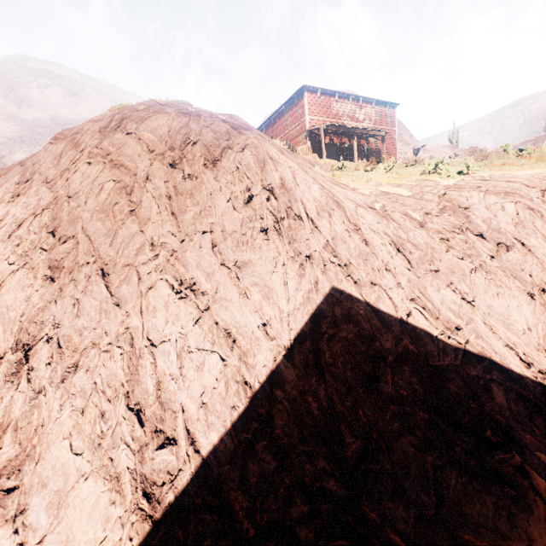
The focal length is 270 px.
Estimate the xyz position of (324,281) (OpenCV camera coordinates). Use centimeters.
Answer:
(90, 14, 475)

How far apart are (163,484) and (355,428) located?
2.45 meters

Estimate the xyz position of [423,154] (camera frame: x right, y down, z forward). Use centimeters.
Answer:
(2168, -1701, 3931)

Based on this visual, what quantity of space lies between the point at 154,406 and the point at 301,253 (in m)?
3.24

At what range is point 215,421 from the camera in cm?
359

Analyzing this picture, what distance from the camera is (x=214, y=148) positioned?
5.68m

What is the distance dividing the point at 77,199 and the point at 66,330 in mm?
2939

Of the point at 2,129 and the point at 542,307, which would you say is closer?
the point at 542,307

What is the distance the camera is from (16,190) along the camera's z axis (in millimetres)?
6785

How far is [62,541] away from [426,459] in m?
4.21

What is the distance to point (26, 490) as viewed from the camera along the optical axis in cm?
311

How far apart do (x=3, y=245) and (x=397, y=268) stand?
770 cm

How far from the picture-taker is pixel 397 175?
8.50 metres

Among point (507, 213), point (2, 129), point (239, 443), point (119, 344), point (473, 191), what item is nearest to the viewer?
point (239, 443)

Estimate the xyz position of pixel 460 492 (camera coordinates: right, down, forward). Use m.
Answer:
(2.22, 2.60, 3.23)

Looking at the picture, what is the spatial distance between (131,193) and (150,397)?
12.6 feet

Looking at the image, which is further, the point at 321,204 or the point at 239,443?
the point at 321,204

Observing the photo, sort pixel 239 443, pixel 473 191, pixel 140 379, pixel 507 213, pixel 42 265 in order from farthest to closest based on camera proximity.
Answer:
pixel 473 191 → pixel 507 213 → pixel 42 265 → pixel 140 379 → pixel 239 443

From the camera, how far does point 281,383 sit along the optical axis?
3.95 metres

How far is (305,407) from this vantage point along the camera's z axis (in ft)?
12.4

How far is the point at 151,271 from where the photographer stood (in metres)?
4.57

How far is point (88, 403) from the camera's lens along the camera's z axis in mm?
3605
